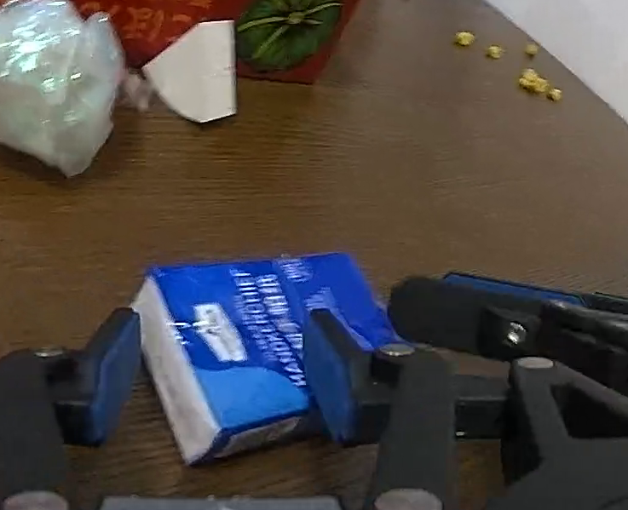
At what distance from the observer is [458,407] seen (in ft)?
0.327

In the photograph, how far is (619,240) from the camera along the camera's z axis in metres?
0.399

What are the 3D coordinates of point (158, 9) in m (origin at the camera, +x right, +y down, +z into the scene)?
(-0.069, -0.110, 0.266)

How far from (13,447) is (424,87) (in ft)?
1.329

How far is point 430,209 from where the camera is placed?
315 mm

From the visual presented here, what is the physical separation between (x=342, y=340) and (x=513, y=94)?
44.9 cm

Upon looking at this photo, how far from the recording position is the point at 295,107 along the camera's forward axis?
32.7 cm

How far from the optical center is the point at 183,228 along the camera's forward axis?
22.7 cm

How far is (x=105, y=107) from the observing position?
0.689 ft

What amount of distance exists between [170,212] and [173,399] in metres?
0.089

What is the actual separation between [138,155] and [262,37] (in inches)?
4.19

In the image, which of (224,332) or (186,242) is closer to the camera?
(224,332)

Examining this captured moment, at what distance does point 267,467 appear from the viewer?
0.175 metres

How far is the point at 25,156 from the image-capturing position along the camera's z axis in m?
0.214

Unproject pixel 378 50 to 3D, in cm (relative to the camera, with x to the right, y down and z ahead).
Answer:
(4.9, -14.6, 44.3)

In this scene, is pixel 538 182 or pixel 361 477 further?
pixel 538 182

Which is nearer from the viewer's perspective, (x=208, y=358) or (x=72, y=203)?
(x=208, y=358)
